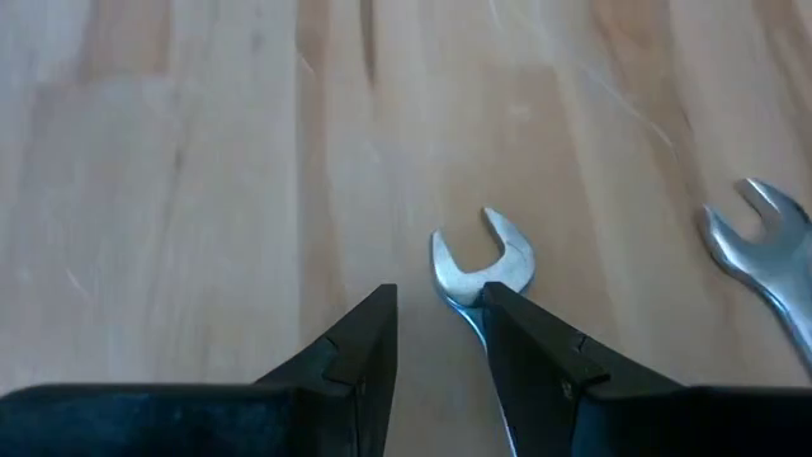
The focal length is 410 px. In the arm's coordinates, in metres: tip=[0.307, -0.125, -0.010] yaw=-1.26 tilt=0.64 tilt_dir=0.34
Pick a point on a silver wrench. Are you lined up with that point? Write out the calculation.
Silver wrench: at (768, 264)
Going straight down, the gripper lands at: (446, 303)
Offset right in the image ≈ 0.085 m
Offset up in the image ≈ 0.010 m
Image right, in the arm's axes = (cos(yaw), sin(yaw)) = (cos(-1.26), sin(-1.26)) = (0.306, -0.952)
Image up, in the arm's axes = (-sin(yaw), cos(yaw)) = (0.952, 0.306)
Move = offset right × image right + offset up × image up = 0.085 × (0.306, -0.952) + 0.010 × (0.952, 0.306) = (0.036, -0.078) m
New position = tip + move = (0.307, -0.125) + (0.036, -0.078) = (0.343, -0.203) m
Distance to move = √(0.036² + (-0.078)²) = 0.086 m
Lined up (within 0.02 m)? 0.086 ≥ 0.02, so no
